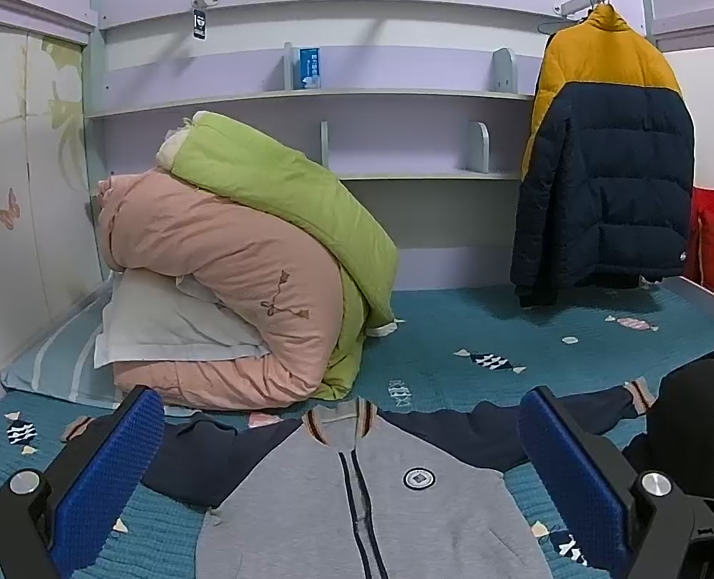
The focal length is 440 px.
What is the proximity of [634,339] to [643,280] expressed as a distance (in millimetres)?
447

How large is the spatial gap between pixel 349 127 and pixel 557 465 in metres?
1.215

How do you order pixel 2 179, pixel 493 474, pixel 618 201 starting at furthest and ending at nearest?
pixel 618 201 > pixel 2 179 > pixel 493 474

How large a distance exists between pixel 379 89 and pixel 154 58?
2.300 ft

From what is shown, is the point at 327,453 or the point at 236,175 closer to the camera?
the point at 327,453

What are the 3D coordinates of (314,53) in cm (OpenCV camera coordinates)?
(-11.4, -65.0, 108.7)

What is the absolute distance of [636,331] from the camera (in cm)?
105.4

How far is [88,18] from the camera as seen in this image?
94.1 cm

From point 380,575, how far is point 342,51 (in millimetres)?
1252

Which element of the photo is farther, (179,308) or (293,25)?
(293,25)

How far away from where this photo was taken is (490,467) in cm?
65.8

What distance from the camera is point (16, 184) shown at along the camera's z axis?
78.7 centimetres

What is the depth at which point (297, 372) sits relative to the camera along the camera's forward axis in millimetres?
789

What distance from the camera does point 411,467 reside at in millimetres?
674

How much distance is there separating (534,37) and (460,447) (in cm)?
121.3

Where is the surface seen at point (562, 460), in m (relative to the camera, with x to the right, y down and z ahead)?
(0.047, 0.039, 0.087)

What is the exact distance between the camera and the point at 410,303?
4.298 ft

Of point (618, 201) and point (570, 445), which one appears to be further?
point (618, 201)

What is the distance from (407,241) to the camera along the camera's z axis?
1369 millimetres

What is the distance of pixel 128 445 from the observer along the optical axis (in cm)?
9.2

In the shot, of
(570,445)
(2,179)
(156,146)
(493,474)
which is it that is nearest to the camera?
(570,445)

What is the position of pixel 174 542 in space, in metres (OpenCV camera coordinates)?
(-0.253, 0.363, 0.511)

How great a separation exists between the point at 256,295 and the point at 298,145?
1.954ft
